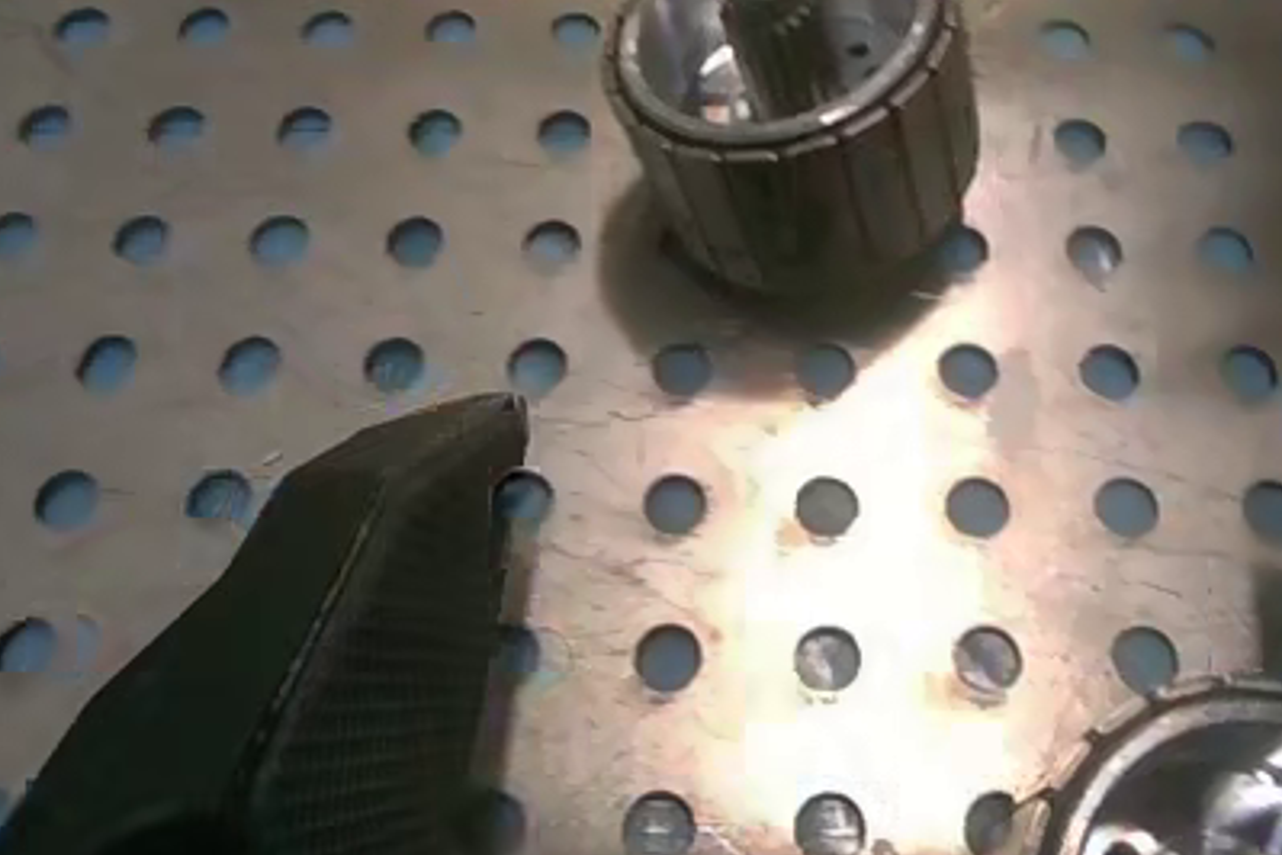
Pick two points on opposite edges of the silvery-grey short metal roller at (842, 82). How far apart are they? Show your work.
Real size ≈ 3.3 cm
Edges: (647, 173), (962, 27)
Apparent size = √((962 - 647)² + (173 - 27)²) = 347 px
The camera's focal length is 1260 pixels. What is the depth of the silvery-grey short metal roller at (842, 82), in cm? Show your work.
Depth = focal length × real size / apparent size = 1260 × 3.3 / 347 = 12.0 cm
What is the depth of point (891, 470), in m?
0.123
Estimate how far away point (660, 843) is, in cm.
10.5
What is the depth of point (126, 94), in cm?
14.3
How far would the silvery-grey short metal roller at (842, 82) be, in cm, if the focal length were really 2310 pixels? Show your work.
Depth = focal length × real size / apparent size = 2310 × 3.3 / 347 = 22.0 cm
